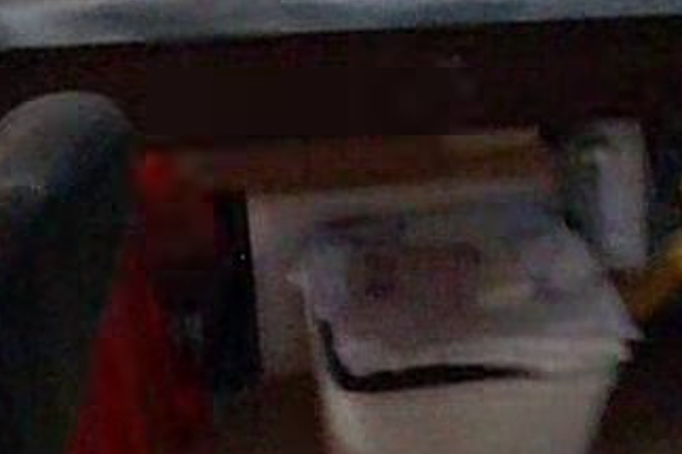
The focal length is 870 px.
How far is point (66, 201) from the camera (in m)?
0.079
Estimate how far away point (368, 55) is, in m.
0.407
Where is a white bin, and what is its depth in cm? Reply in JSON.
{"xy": [412, 444], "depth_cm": 89.8}
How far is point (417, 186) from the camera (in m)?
0.992
